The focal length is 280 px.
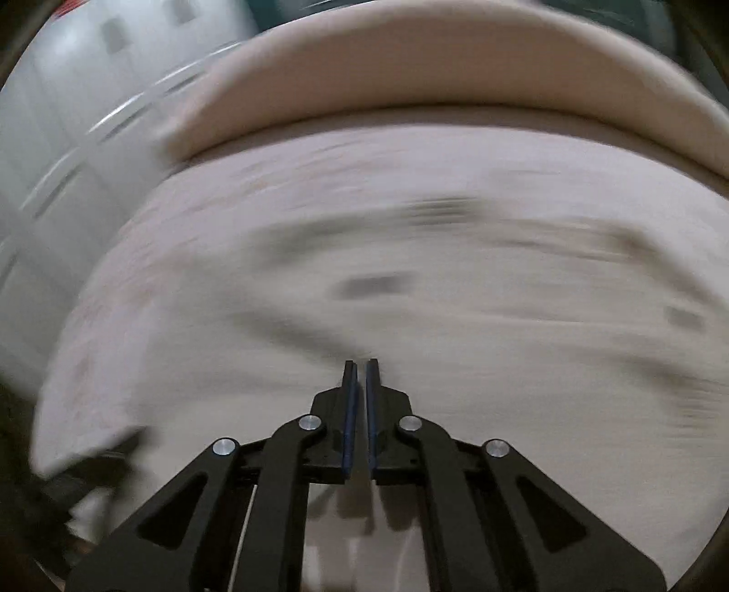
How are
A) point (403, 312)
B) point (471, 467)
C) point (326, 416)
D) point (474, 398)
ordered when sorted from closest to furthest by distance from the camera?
1. point (471, 467)
2. point (326, 416)
3. point (474, 398)
4. point (403, 312)

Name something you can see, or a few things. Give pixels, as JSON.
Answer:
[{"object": "blanket", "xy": [411, 282]}]

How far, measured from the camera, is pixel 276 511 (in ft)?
0.141

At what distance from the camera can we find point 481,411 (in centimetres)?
10.8

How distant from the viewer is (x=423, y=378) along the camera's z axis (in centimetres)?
12.1

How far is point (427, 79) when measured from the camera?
276 millimetres

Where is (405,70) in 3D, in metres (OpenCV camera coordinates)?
(0.050, -0.296, 0.270)

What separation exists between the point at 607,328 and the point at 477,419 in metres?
0.091

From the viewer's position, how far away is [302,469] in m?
0.059

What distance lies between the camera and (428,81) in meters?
0.278

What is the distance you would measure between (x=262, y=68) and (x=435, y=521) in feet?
1.616

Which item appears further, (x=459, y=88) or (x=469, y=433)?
(x=459, y=88)

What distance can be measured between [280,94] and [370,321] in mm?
396

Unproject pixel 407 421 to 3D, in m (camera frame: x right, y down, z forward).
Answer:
(0.012, 0.036, 0.077)

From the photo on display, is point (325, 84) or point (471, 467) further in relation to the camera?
point (325, 84)

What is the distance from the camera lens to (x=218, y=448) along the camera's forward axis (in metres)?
0.061

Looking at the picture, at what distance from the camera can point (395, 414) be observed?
0.085 metres

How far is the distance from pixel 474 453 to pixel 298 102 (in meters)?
0.457
